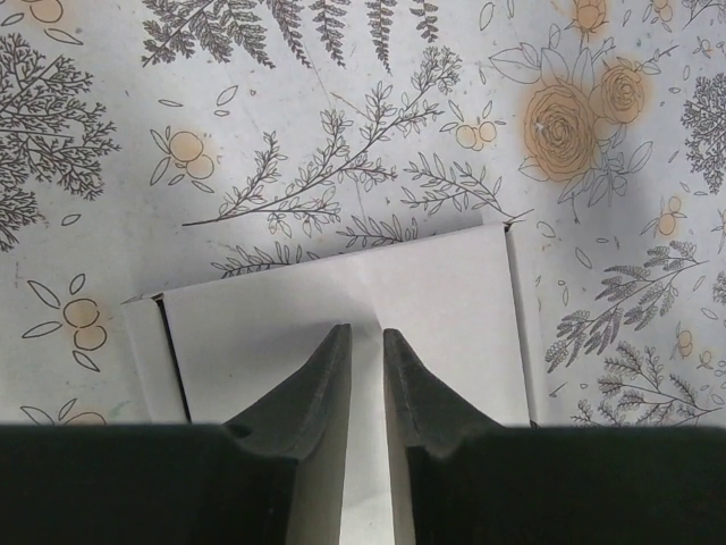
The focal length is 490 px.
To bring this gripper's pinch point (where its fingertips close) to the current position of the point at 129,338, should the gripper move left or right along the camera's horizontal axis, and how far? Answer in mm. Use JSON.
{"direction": "left", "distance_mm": 75}

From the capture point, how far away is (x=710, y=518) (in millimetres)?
30

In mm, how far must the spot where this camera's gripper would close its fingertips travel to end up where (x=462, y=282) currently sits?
45

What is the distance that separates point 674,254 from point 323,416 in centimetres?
22.6

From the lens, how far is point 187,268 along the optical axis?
16.1cm

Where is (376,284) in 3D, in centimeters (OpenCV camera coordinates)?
(0.4, 0.4, 16.1)

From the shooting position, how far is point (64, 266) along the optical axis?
0.149m

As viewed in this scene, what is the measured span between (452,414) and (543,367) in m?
0.144

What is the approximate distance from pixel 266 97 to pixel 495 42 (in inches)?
3.86

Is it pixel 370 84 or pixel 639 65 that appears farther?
pixel 639 65

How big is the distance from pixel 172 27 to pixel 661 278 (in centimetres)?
23.7

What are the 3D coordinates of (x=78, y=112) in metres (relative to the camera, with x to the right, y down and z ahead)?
(-0.086, -0.048, 0.148)

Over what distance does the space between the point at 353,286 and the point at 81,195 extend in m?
0.088

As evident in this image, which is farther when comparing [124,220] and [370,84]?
[370,84]

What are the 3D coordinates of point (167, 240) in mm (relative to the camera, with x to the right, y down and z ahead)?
(-63, -10, 158)

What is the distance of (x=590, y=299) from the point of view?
22.0 cm

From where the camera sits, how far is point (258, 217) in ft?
0.551

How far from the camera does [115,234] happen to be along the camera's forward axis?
15.3 centimetres

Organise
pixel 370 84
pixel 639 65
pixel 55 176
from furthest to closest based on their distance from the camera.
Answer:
pixel 639 65
pixel 370 84
pixel 55 176

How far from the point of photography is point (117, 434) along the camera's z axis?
3.4 cm

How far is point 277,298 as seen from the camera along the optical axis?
153mm

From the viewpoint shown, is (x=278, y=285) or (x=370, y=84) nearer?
(x=278, y=285)

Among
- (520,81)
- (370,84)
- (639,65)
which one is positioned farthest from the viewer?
(639,65)

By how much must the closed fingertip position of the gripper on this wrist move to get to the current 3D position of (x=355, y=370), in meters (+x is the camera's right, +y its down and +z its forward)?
(-0.004, 0.012, 0.013)

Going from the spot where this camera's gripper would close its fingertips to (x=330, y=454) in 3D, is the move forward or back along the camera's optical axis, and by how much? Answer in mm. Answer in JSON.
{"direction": "back", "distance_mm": 59}

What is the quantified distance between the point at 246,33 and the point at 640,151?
7.23 inches

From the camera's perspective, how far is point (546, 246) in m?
0.210
